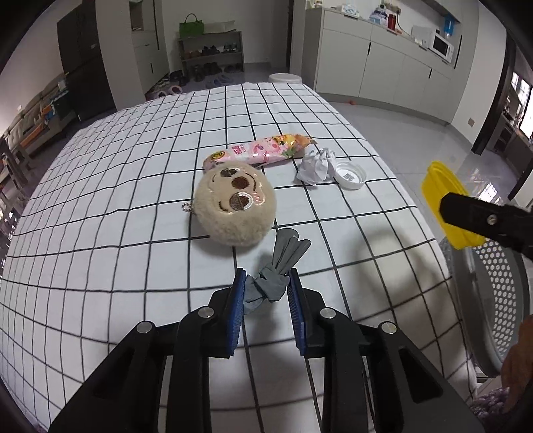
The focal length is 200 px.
In terms of actual physical length, which is longer, the white paper at x=317, y=166 or the beige plush toy? -> beige plush toy
in this photo, which way does the white paper at x=317, y=166 have to slide to end up at the beige plush toy: right or left? -> left
does moving the pink snack wrapper to the beige plush toy mean bringing it closer to the camera or farther from the camera? -> closer
